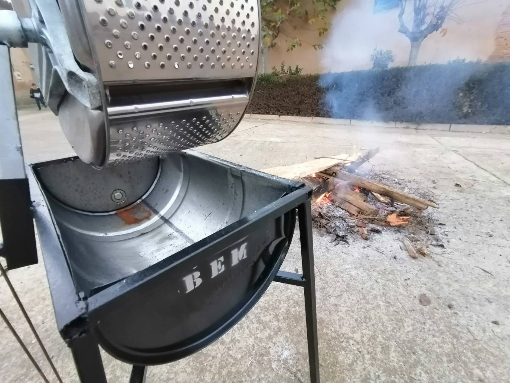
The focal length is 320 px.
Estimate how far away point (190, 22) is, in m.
0.679
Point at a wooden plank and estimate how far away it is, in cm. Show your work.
Pixel: (385, 190)
Edges: (336, 173), (437, 207)
Size in pixels = sqrt((437 - 336)^2 + (207 - 173)^2) = 107 px
Real size ≈ 65.0 cm
Depth = focal length * real size / size in pixels = 320 * 65.0 / 107 = 194.4 cm
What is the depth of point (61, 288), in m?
0.661
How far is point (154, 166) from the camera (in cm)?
124.0
